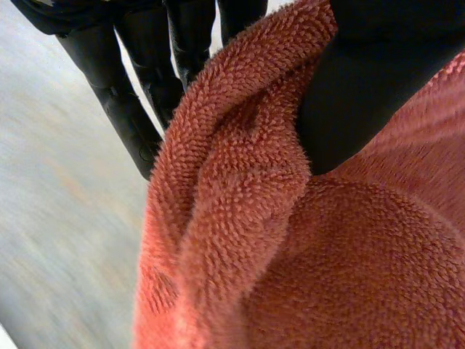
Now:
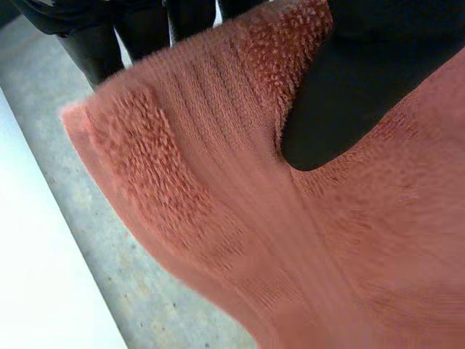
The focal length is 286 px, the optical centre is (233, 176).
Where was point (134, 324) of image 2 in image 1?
out of view
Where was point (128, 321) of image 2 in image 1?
out of view
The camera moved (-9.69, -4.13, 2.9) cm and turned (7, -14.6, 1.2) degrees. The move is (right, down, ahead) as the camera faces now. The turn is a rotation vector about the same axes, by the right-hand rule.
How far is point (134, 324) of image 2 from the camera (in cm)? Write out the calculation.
Match in image 1: out of view, so can't triangulate
Depth ≈ 54.4 cm
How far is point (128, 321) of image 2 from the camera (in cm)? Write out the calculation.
Match in image 1: out of view, so can't triangulate
Depth ≈ 54.8 cm
